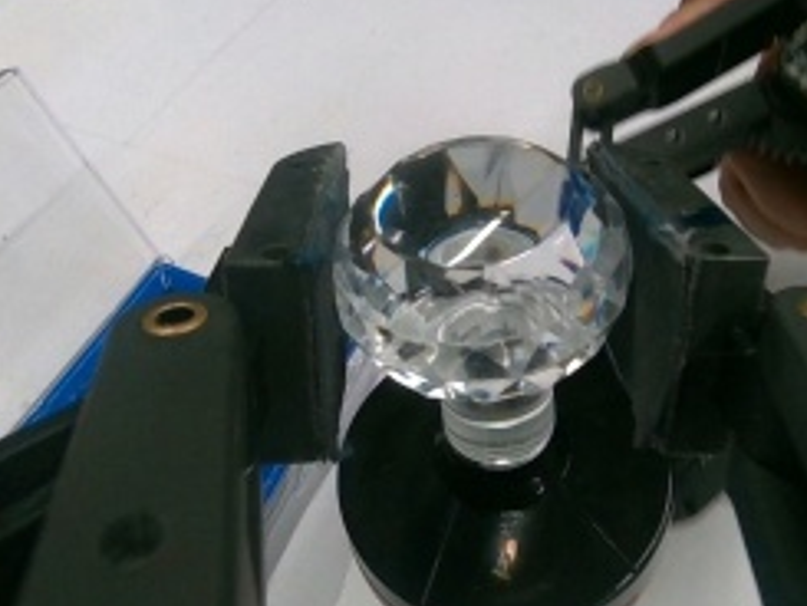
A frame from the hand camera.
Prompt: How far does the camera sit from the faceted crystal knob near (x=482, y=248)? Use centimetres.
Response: 9.5

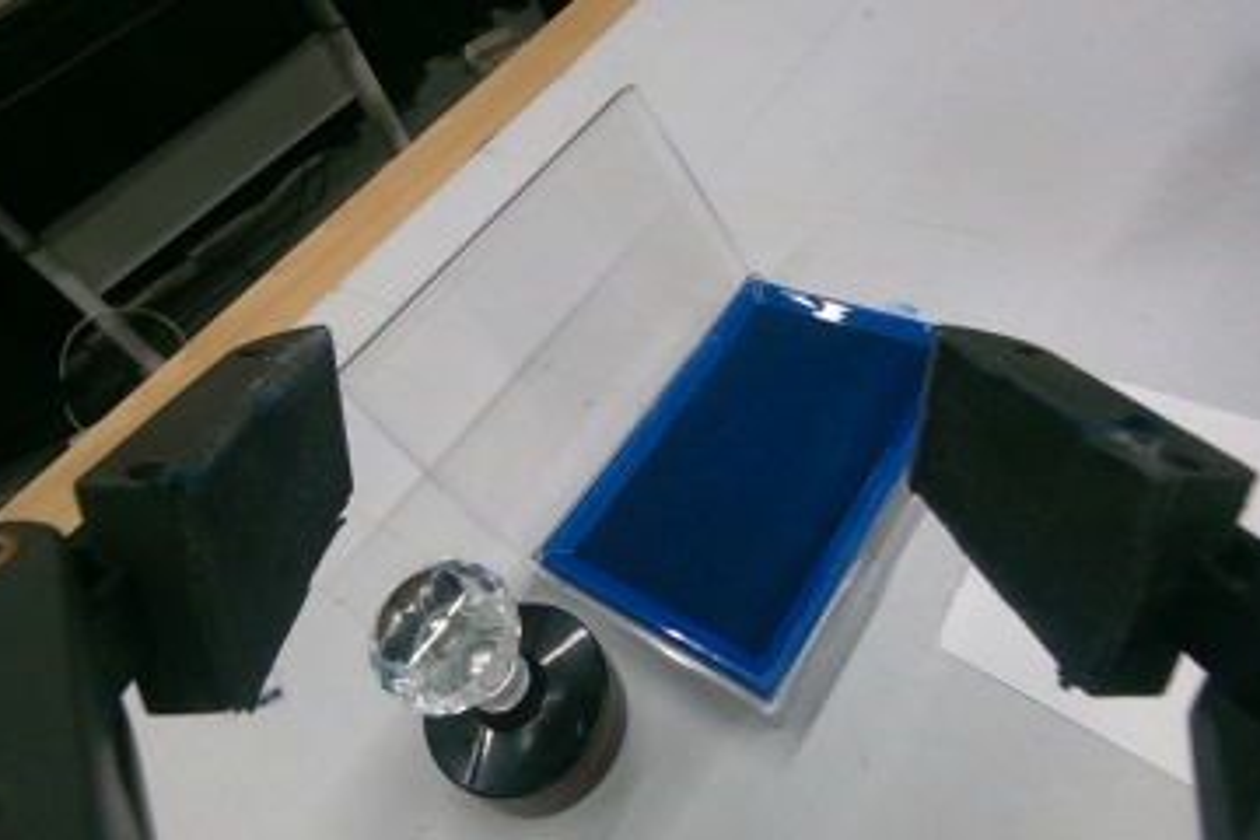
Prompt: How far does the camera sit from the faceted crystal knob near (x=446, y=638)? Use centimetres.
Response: 16.4

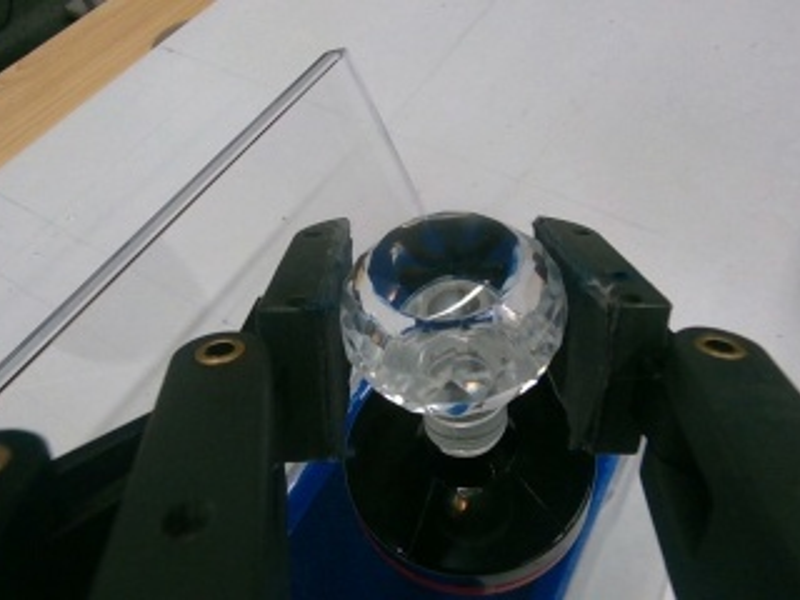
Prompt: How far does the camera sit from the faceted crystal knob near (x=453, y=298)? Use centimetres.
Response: 9.4

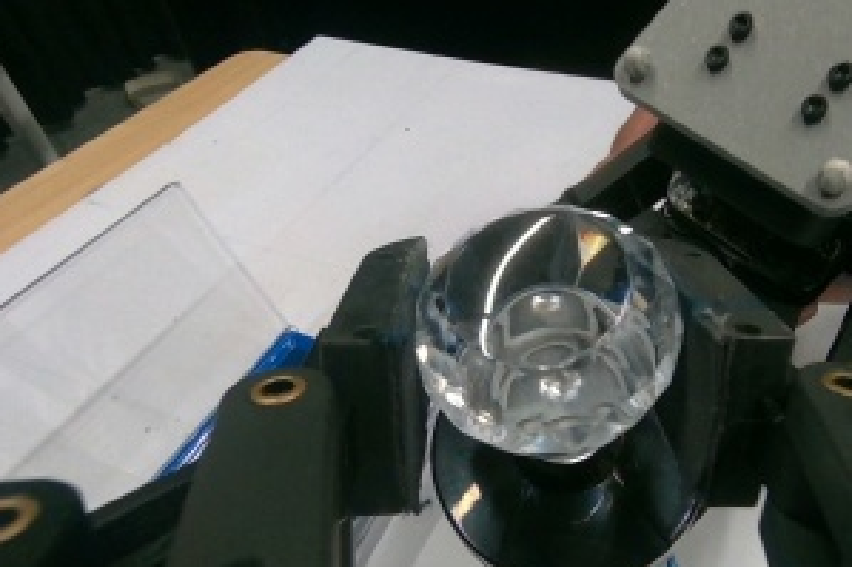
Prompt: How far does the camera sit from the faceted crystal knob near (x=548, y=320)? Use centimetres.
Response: 9.3

